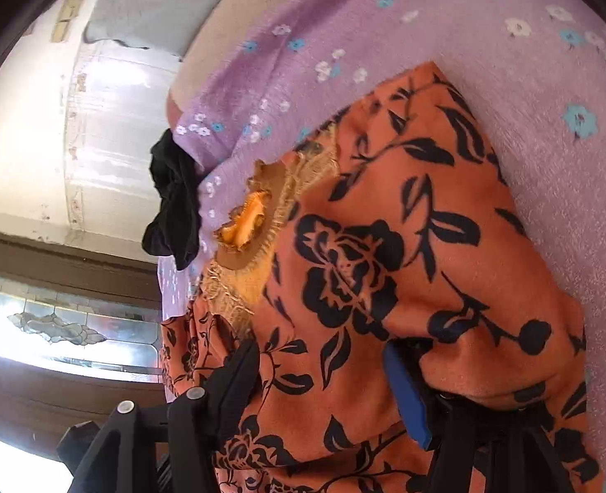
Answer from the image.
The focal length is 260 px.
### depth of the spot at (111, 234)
41.0 inches

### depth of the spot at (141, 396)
30.9 inches

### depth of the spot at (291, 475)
4.8 inches

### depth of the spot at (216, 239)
13.8 inches

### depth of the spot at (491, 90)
4.0 inches

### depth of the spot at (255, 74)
14.4 inches

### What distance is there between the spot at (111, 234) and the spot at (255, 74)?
45.1 inches

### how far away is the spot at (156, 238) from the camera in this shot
21.9 inches

